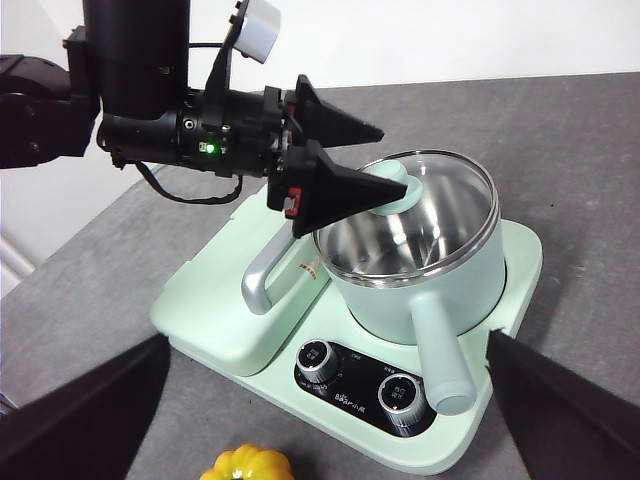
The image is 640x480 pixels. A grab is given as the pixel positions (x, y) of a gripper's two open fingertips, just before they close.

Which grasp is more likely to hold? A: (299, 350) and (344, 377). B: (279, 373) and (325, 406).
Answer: A

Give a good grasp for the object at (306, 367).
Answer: [[299, 384], [339, 347]]

